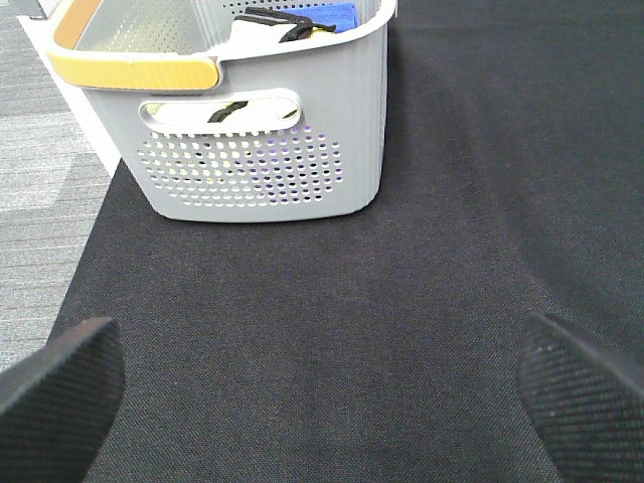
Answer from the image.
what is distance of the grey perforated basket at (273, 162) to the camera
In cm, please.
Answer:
40.3 centimetres.
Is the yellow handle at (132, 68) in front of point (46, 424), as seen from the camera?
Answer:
No.
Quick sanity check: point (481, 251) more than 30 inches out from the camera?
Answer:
No.
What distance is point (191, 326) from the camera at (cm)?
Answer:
40.8 centimetres.
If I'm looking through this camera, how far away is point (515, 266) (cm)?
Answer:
41.2 centimetres.
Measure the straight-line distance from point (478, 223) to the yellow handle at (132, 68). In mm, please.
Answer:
306 millimetres.
